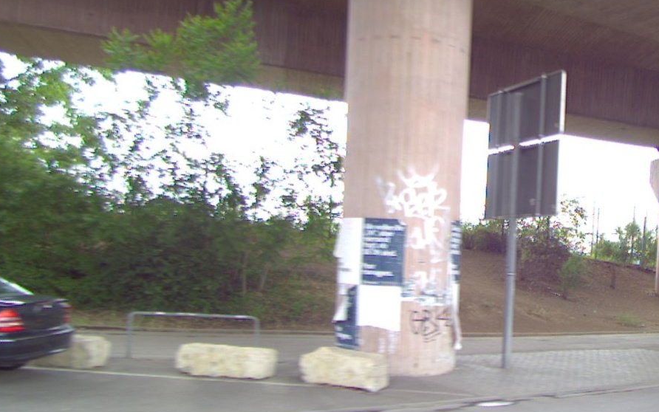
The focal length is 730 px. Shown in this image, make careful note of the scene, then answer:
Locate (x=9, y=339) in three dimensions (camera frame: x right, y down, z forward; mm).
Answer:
(-3748, 1566, 9459)

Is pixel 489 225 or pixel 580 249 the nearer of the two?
pixel 580 249

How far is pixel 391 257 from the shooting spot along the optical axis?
11130mm

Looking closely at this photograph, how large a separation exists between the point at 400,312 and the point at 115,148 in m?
8.57

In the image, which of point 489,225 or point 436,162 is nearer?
point 436,162

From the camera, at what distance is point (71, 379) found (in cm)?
989

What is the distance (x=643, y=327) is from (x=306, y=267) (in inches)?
370

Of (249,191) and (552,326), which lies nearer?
(552,326)

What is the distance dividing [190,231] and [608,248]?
21.2 meters

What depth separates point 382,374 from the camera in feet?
33.0

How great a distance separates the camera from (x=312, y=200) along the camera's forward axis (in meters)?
20.0

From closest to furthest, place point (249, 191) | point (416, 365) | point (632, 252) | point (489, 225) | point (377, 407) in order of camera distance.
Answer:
point (377, 407)
point (416, 365)
point (249, 191)
point (489, 225)
point (632, 252)

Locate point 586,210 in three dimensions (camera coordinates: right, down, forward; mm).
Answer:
(10741, 48, 29462)

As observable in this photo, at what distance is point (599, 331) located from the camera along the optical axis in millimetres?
17163

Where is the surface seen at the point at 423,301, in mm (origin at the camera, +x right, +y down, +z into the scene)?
(1451, 1409, 11157)

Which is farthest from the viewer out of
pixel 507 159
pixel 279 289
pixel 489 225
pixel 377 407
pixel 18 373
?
pixel 489 225

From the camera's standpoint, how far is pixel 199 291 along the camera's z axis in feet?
56.7

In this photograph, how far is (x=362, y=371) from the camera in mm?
9864

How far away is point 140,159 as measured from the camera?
58.9 feet

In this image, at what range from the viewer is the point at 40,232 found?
18.0 metres

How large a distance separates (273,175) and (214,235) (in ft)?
10.3

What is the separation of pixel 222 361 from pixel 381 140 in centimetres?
391

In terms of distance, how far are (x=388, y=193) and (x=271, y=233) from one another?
25.5ft
